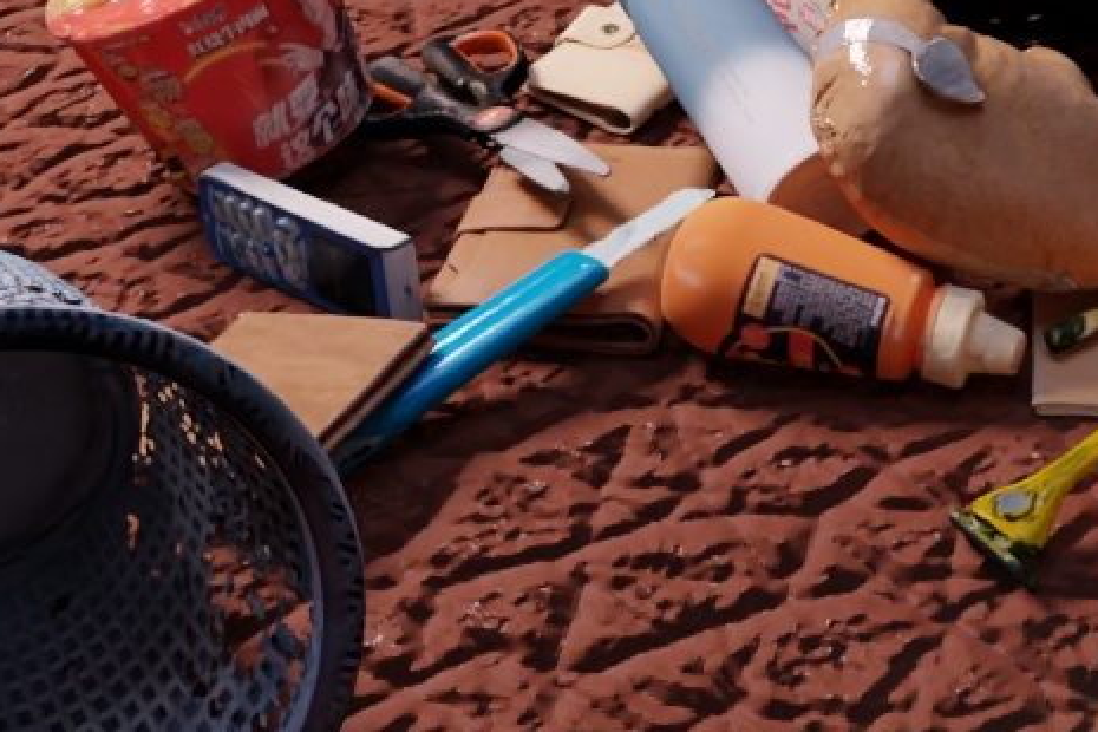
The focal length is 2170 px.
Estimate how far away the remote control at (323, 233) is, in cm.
96.7
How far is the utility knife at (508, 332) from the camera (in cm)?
89.9
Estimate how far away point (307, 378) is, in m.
0.867
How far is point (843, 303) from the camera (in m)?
0.860
